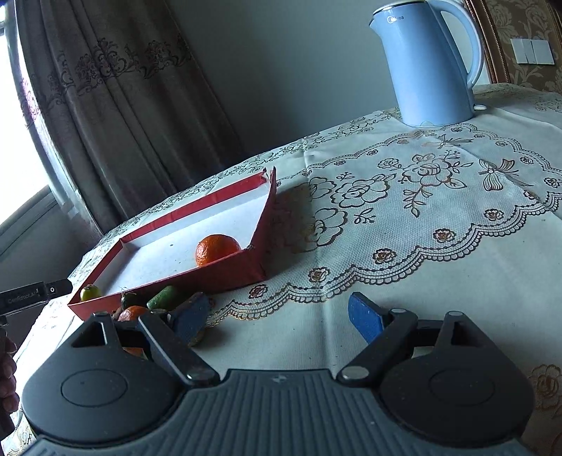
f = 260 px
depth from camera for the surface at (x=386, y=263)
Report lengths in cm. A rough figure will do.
18 centimeters
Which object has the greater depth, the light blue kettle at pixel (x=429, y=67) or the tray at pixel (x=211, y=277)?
the light blue kettle
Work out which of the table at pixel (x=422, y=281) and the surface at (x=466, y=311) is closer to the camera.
the surface at (x=466, y=311)
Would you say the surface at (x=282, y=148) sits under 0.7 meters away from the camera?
yes
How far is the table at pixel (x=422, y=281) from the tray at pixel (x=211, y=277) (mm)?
164 millimeters
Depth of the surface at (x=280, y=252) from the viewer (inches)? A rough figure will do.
10 inches
